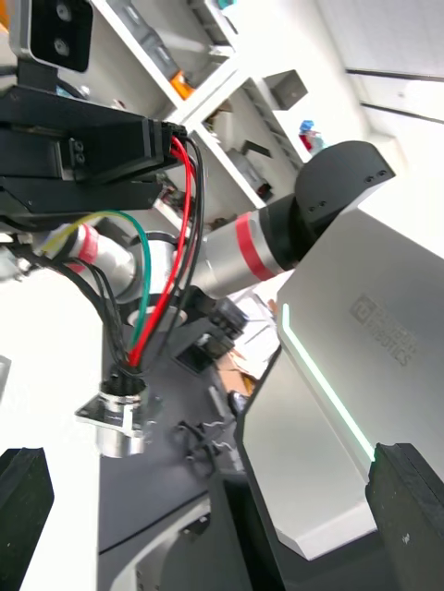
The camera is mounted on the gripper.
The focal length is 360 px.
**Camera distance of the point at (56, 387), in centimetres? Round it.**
About 69 cm.

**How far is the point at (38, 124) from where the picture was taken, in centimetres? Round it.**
About 19 cm.

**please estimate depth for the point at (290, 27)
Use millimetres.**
About 2690 mm.

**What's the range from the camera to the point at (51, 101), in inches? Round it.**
About 8 in.

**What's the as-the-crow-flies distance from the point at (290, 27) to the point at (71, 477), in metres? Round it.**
About 3.22 m.

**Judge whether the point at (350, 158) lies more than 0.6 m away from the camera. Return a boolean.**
False

